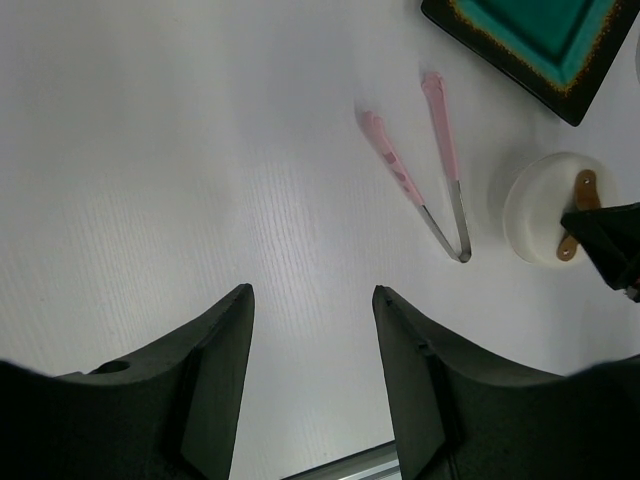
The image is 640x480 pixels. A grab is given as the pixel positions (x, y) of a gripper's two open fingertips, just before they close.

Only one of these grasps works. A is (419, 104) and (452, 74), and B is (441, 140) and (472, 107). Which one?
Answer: A

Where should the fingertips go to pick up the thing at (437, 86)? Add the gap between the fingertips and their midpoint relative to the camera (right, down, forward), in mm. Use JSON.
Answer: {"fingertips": [[413, 108], [459, 73]], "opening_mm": 56, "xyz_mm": [104, -138, 350]}

